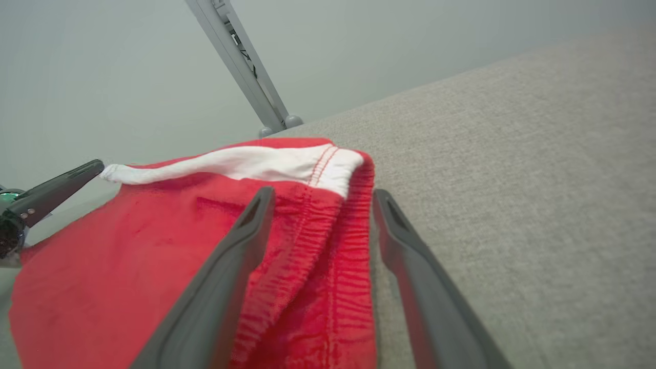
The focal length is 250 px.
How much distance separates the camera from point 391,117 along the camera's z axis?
0.213m

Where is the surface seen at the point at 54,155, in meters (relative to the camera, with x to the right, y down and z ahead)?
(-0.775, -0.075, 0.672)

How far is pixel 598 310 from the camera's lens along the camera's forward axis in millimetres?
77

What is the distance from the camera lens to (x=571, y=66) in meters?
0.178

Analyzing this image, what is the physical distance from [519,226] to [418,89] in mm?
181

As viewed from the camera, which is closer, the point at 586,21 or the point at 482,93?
the point at 482,93

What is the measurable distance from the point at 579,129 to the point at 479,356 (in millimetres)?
148

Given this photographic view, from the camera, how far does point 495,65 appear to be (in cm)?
22.8

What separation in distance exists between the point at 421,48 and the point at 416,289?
1.664ft

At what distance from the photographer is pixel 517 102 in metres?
0.167

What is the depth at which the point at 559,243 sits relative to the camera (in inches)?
3.77

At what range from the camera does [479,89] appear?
7.78 inches

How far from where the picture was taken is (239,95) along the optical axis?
1.763 ft

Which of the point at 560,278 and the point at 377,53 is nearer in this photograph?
the point at 560,278

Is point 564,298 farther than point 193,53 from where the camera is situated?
No

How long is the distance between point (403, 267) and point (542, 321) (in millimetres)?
56

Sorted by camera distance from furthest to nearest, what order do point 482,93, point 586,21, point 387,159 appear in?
point 586,21 > point 482,93 > point 387,159

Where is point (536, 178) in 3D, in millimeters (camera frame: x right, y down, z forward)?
(102, -1, 119)

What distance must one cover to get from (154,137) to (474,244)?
0.723m

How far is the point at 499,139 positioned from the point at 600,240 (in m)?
0.073

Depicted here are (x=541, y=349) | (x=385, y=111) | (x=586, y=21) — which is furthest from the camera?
(x=586, y=21)

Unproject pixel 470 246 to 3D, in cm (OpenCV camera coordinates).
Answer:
(6.2, 2.8, 10.7)

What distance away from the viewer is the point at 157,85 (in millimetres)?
524
